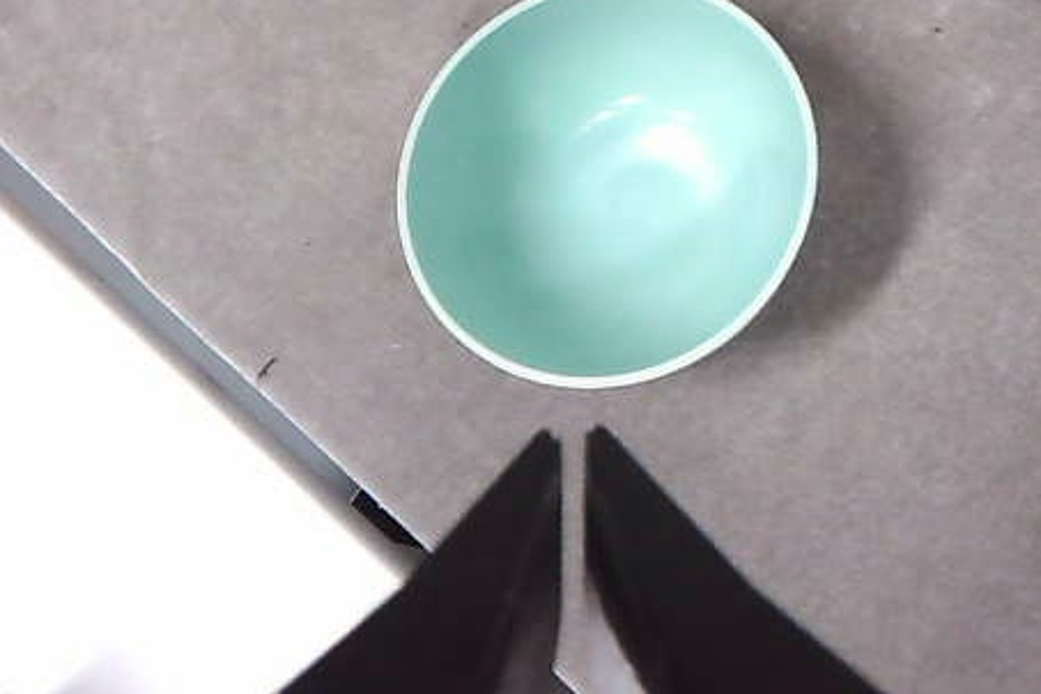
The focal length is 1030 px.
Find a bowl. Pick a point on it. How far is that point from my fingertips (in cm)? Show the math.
Where the fingertips would meet: at (575, 464), depth ≈ 12.3 cm
Bowl: at (607, 178), depth ≈ 34.5 cm
Ahead = object depth - fingertip depth = 34.5 - 12.3 = 22.2 cm
Right of the fingertips ≈ 1.2 cm
Down from the fingertips ≈ -4.2 cm
Straight-line distance = √(ahead² + right² + down²) = √(22.2² + 1.2² + (-4.2)²) = 22.6 cm
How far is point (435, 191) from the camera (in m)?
0.32
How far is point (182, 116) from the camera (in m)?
0.40
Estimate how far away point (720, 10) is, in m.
0.30
